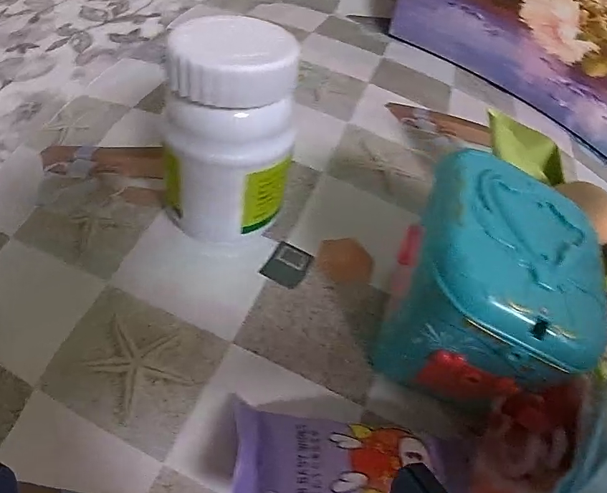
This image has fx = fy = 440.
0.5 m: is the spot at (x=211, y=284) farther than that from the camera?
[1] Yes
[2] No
2
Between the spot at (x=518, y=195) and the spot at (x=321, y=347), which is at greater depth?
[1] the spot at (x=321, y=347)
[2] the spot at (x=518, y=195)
1
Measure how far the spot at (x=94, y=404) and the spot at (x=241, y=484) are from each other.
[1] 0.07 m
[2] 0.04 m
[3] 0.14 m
1
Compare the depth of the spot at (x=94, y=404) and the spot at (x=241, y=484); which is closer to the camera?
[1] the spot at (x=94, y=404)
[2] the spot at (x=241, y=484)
2
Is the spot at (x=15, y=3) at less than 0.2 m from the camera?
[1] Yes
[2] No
2
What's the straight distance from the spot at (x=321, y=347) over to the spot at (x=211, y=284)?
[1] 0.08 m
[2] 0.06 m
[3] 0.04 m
2
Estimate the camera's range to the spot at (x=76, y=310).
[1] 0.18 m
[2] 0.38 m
1
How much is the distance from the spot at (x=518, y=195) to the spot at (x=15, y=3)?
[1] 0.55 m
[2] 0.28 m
1
